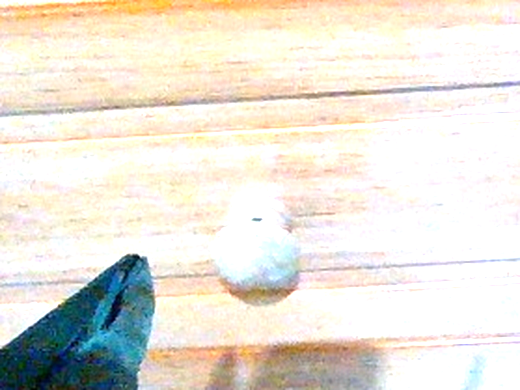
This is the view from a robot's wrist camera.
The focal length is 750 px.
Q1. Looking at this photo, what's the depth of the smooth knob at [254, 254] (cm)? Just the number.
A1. 20.2

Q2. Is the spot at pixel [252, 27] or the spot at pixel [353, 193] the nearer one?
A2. spot at pixel [252, 27]

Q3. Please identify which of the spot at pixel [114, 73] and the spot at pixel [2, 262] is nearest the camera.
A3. spot at pixel [114, 73]

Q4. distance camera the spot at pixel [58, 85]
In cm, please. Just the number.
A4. 18.7

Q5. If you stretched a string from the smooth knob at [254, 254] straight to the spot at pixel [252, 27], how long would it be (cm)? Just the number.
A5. 6.3

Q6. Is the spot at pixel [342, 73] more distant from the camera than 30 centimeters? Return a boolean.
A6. False

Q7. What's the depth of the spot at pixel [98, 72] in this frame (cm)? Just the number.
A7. 18.2

